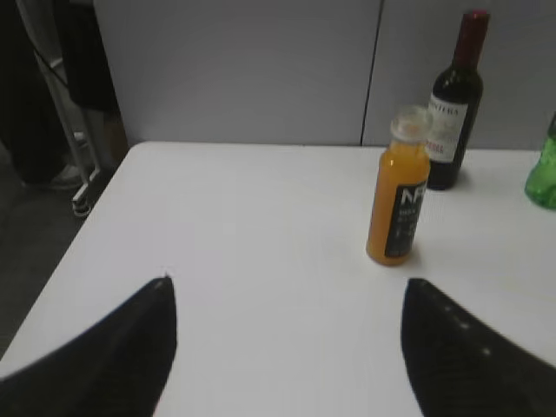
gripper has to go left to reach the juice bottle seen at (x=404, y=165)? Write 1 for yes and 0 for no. 0
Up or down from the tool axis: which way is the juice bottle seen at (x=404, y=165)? down
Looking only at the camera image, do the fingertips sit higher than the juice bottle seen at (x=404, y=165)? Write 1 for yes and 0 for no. 0
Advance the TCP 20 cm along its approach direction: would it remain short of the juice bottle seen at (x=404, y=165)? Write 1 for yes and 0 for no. 1
